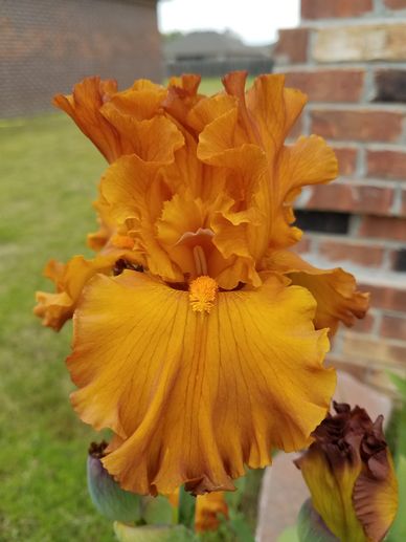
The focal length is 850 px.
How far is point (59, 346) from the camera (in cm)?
264.4
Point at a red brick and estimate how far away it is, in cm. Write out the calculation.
Position in the image: (357, 125)
Edges: (312, 123), (401, 127)
Size in the image = sqrt((401 - 312)^2 + (127 - 123)^2) = 89 px
True size: about 19.0 cm
Distance = focal length * true size / size in the image = 850 * 19.0 / 89 = 181.5 cm
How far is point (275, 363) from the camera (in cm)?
102.7
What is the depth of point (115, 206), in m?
1.072
